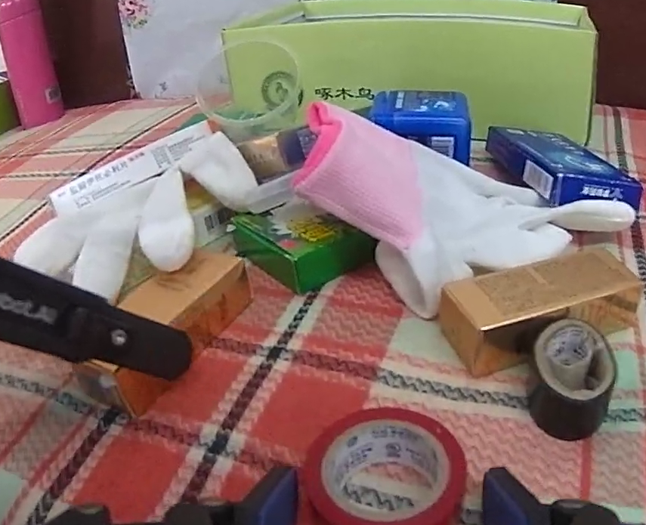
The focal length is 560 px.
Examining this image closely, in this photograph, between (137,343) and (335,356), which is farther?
(335,356)

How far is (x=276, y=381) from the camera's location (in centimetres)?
20.5

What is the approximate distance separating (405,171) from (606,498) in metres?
0.16

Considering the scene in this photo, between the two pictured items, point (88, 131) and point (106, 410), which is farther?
point (88, 131)

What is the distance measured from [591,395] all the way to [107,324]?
0.476 ft

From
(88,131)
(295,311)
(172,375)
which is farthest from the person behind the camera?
(88,131)

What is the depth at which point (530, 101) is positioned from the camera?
0.36m

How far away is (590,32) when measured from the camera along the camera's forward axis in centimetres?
31.4

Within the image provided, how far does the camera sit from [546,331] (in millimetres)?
189

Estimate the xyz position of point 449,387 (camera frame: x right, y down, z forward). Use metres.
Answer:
(0.045, 0.045, 0.196)

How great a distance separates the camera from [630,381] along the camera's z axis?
18.5 centimetres

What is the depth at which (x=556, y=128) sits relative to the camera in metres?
0.36

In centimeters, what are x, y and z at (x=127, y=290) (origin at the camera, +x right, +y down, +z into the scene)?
(-9.3, 1.1, 25.5)

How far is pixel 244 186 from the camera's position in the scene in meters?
0.28

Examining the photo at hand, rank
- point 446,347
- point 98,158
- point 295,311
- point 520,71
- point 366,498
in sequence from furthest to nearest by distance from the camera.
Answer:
point 98,158 → point 520,71 → point 295,311 → point 446,347 → point 366,498

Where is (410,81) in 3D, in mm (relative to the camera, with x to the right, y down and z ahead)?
(59, -130, 382)

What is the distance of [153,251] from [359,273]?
95 millimetres

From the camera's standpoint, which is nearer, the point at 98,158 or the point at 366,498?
the point at 366,498

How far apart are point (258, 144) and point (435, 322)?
0.13 m

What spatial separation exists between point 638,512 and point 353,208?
0.500ft

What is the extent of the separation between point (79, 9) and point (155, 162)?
452 mm

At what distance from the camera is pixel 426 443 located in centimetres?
15.2

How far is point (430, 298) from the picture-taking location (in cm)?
21.9
